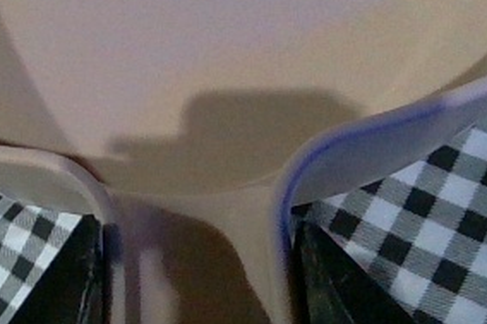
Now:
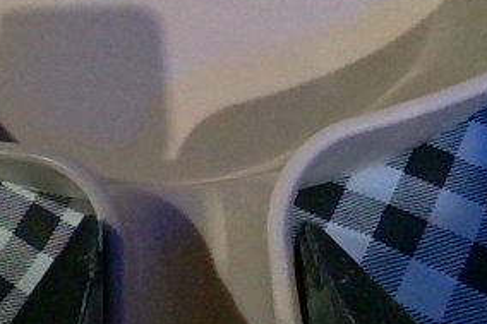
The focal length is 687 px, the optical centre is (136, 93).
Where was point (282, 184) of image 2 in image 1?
moved
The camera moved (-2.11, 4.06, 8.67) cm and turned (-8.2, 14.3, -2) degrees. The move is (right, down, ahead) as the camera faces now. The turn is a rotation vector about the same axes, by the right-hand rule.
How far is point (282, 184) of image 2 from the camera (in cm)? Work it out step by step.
Match in image 1: it moved, so can't triangulate
Depth by eye ≈ 9.4 cm
